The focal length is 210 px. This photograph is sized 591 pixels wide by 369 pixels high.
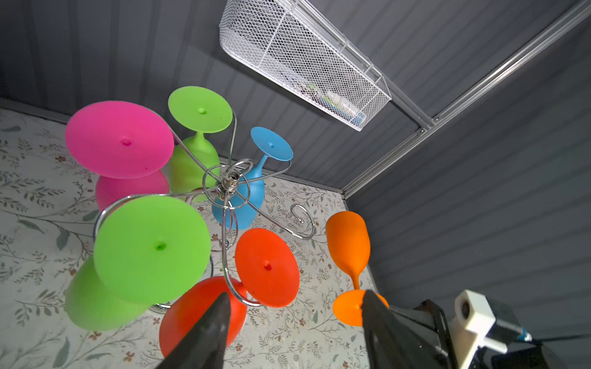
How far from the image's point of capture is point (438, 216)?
0.737 meters

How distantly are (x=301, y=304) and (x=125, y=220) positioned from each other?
0.540 m

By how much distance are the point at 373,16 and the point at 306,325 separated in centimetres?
73.3

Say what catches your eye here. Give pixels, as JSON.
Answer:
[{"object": "wine glass rack", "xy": [230, 182]}, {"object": "red glass", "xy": [182, 307]}]

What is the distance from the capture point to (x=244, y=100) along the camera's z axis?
572 millimetres

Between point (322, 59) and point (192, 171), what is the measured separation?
335 millimetres

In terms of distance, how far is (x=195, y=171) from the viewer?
0.320m

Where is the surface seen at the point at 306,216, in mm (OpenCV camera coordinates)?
(41, 111, 787)

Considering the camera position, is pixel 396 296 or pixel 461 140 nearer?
pixel 461 140

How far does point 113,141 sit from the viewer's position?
18.3 centimetres

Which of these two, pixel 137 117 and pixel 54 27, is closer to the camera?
pixel 137 117

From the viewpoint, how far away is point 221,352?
84mm

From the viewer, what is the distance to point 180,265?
0.522 feet

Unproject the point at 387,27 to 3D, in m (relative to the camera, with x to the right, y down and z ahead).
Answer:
(0.220, -0.352, 0.496)

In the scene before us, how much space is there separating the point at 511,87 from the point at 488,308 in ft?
2.425

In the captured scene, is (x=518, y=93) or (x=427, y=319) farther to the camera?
(x=518, y=93)

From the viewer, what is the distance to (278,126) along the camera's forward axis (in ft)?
2.192

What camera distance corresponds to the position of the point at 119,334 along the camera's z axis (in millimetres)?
351
